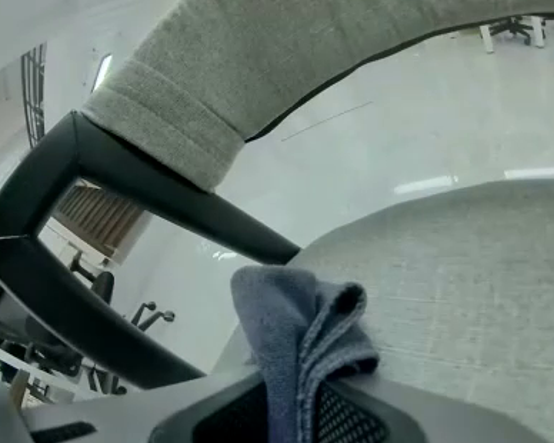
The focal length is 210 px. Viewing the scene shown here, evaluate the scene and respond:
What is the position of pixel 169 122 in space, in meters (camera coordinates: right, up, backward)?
(-0.075, 0.071, -0.141)

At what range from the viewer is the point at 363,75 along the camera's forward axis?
2.199 meters

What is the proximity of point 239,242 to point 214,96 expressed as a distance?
12.0 centimetres

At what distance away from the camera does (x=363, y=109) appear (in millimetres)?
1510

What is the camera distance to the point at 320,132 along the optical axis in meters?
1.644

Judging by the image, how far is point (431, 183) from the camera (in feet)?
2.316

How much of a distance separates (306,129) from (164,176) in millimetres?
1909

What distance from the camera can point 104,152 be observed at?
124 millimetres

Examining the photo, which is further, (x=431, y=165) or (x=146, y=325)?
(x=146, y=325)

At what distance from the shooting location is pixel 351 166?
42.95 inches

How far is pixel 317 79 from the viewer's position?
0.544 feet

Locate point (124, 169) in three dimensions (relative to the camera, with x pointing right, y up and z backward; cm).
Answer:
(-10.2, 3.8, -13.2)

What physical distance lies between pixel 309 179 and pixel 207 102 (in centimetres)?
112.4

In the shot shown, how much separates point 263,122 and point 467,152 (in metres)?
0.948

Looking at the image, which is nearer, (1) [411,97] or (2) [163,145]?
(2) [163,145]

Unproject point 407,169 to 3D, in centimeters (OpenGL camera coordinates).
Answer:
(54.9, 23.9, -83.3)

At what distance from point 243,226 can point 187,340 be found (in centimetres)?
103.0

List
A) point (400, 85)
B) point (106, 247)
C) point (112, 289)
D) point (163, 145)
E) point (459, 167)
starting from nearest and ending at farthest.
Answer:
point (163, 145) → point (459, 167) → point (112, 289) → point (400, 85) → point (106, 247)

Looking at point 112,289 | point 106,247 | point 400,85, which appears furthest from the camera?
point 106,247

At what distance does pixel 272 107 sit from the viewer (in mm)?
172

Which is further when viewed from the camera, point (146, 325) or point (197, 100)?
point (146, 325)

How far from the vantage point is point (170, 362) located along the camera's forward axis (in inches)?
5.60
